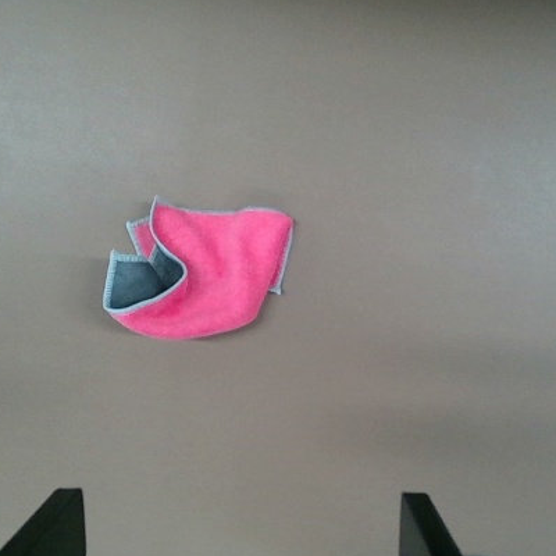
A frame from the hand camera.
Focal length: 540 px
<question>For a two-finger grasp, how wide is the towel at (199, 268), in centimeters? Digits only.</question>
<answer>17.5</answer>
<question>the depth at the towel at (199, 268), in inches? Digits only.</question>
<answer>21.1</answer>
